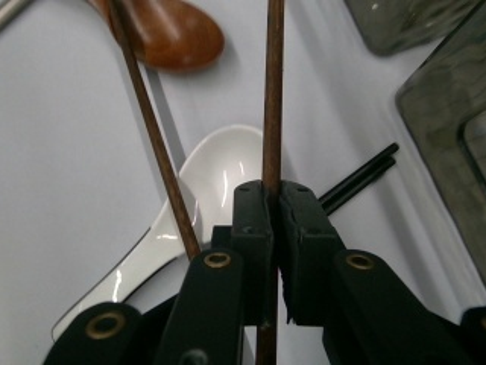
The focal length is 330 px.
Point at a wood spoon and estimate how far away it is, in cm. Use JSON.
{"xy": [176, 34], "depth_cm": 16.4}
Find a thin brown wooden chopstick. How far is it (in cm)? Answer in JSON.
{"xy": [181, 218], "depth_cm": 14.9}
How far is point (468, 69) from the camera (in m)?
0.121
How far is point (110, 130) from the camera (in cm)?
17.2
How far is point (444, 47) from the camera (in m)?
0.130
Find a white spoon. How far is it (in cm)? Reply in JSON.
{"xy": [222, 165], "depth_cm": 15.3}
